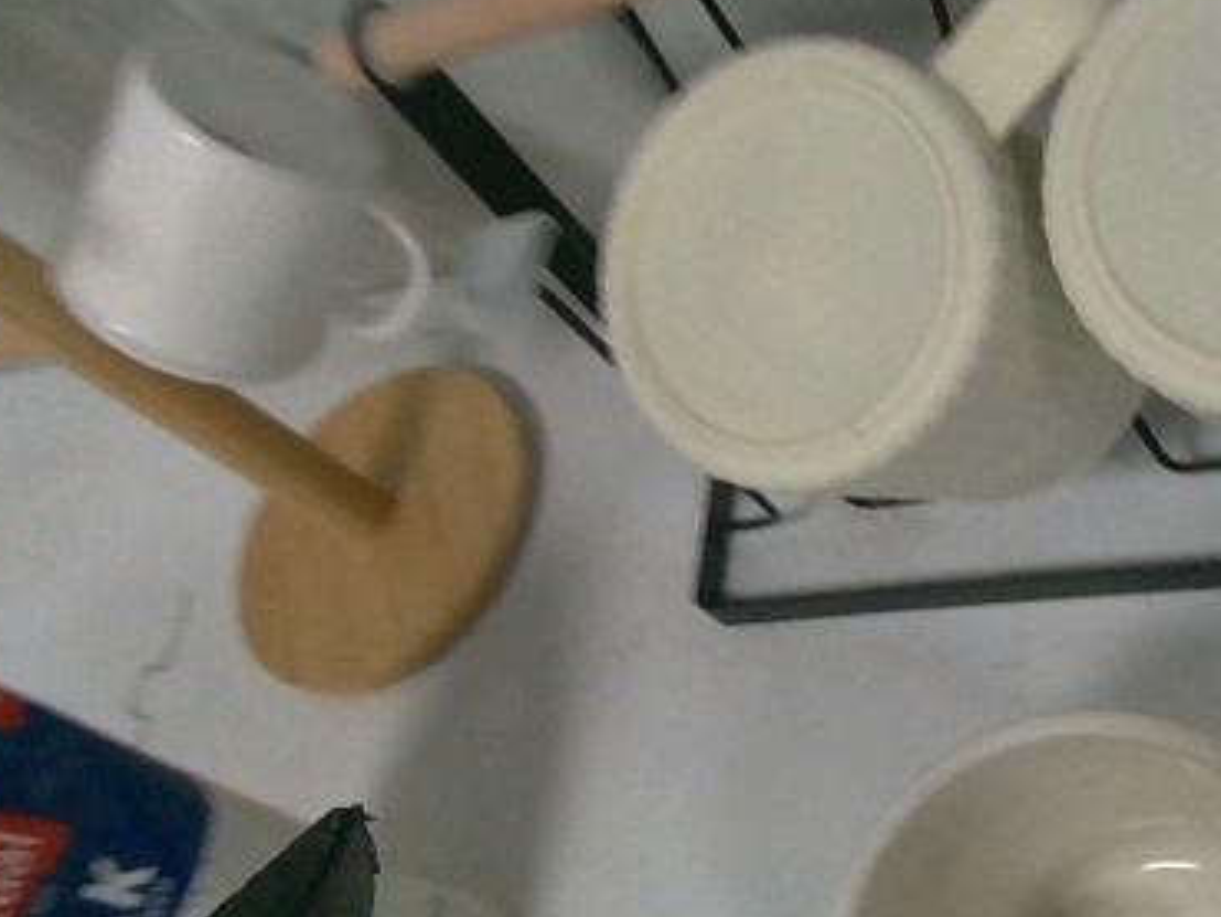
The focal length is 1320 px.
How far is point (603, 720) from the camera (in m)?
0.398
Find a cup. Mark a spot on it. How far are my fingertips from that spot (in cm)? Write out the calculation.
Where the fingertips would meet: pixel (850, 815), depth ≈ 10.0 cm
Cup: pixel (835, 312), depth ≈ 20.9 cm
Ahead = object depth - fingertip depth = 20.9 - 10.0 = 10.9 cm
Right of the fingertips ≈ 0.6 cm
Down from the fingertips ≈ -5.5 cm
Distance = √(ahead² + right² + down²) = √(10.9² + 0.6² + (-5.5)²) = 12.2 cm
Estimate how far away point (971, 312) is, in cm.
19.7
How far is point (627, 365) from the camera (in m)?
0.232
